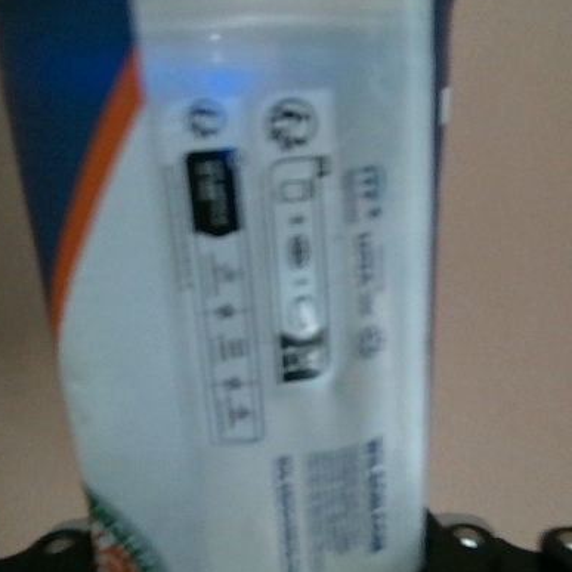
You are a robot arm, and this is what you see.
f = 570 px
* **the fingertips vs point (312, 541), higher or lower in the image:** Higher.
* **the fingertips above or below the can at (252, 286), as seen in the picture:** Below.
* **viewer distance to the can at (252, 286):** 78 mm.
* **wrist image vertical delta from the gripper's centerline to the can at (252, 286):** 68 mm up.
